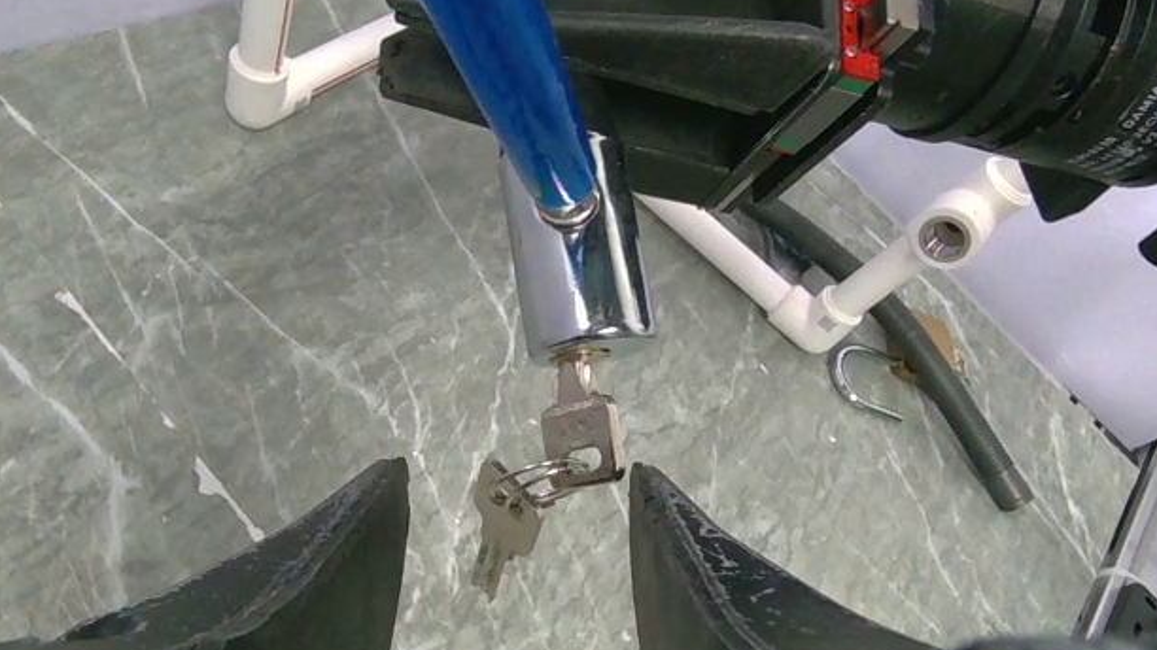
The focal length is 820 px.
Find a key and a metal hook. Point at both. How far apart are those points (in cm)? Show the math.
Key: pixel (585, 414), depth ~ 14.8 cm
Metal hook: pixel (857, 399), depth ~ 59.3 cm
Offset in the image plane ~ 21.6 cm
Depth offset = 59.3 - 14.8 = 44.5 cm
Distance = sqrt(offset in the image plane**2 + depth offset**2) = sqrt(21.6**2 + 44.5**2) = 49.5 cm
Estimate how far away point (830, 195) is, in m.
0.72
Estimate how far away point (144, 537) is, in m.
0.37
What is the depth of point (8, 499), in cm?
35.6
